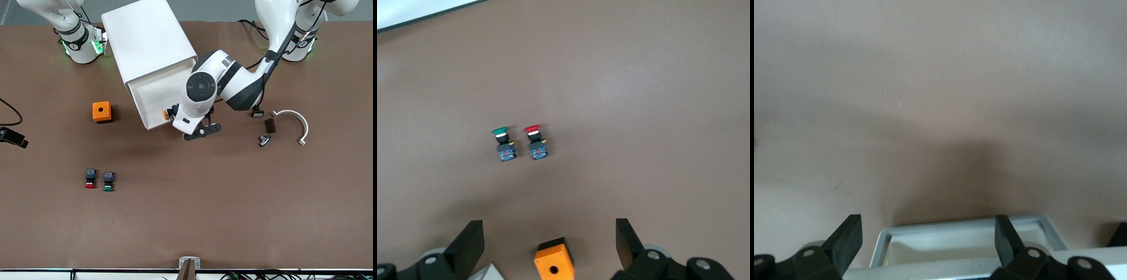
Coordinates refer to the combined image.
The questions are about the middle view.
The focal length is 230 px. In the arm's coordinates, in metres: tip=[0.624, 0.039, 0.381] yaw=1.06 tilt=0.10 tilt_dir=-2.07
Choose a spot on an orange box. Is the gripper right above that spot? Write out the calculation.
Orange box: at (555, 262)
Spot straight below the gripper: (575, 146)
Gap right in the image ≈ -0.045 m
Gap up in the image ≈ -0.264 m
Image right, in the arm's axes = (cos(yaw), sin(yaw)) = (cos(1.06), sin(1.06)) = (0.489, 0.872)
Image up, in the arm's axes = (-sin(yaw), cos(yaw)) = (-0.872, 0.489)
Move = gap right * image right + gap up * image up = -0.045 * (0.489, 0.872) + (-0.264) * (-0.872, 0.489) = (0.208, -0.168) m
New position = tip + move = (0.624, 0.039) + (0.208, -0.168) = (0.832, -0.129) m
Distance to move = sqrt(0.208^2 + (-0.168)^2) = 0.267 m
Lined up (within 0.02 m)? 0.267 >= 0.02, so no
